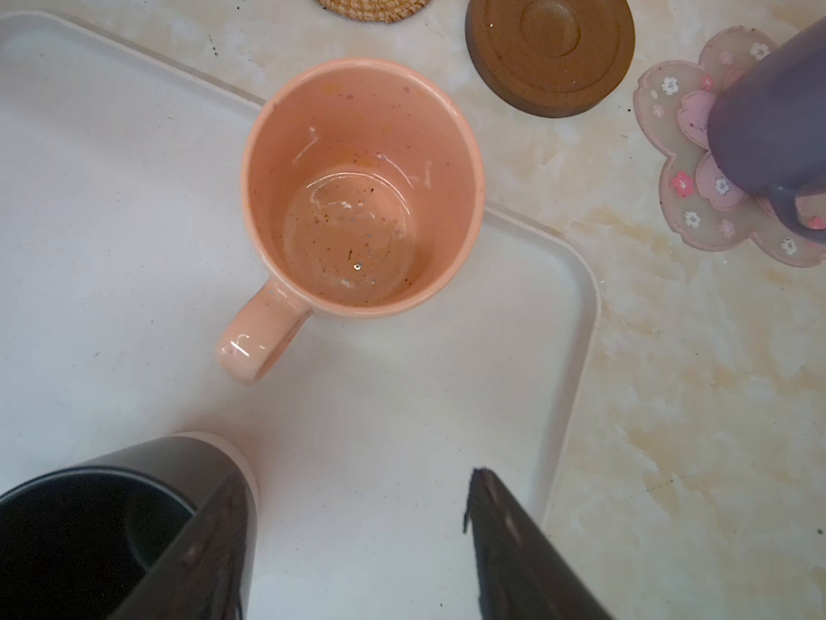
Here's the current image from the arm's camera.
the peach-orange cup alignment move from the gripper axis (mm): right 3; up 35
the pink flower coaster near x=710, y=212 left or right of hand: right
